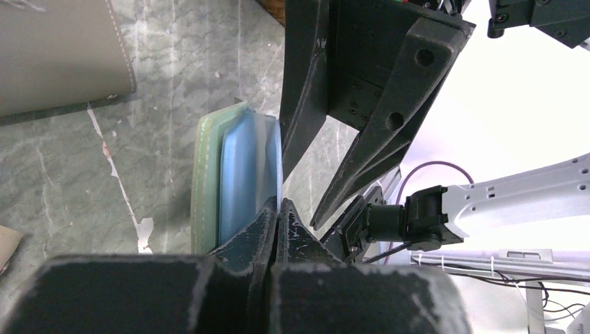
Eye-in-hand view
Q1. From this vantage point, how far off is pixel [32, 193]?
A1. Approximately 6.0 inches

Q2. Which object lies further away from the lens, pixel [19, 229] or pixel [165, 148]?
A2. Pixel [165, 148]

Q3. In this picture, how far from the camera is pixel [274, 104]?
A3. Approximately 13.4 inches

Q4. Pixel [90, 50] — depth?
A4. Approximately 6.5 inches

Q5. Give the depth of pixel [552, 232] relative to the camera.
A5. Approximately 26.3 inches

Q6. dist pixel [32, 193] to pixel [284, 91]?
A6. Approximately 5.6 inches

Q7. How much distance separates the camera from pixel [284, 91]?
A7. Approximately 6.7 inches

